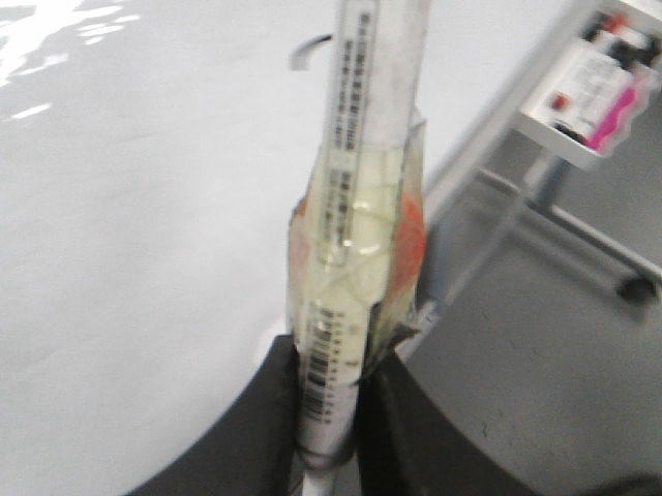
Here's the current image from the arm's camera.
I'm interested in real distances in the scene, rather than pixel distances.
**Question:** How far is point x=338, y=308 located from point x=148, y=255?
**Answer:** 13.5 centimetres

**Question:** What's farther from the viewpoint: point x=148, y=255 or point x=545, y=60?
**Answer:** point x=545, y=60

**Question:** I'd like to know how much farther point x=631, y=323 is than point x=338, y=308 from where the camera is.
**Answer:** 99.0 centimetres

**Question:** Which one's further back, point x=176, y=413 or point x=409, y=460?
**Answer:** point x=176, y=413

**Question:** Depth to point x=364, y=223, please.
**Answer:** 8.2 centimetres

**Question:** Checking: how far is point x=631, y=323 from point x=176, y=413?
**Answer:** 110.9 centimetres

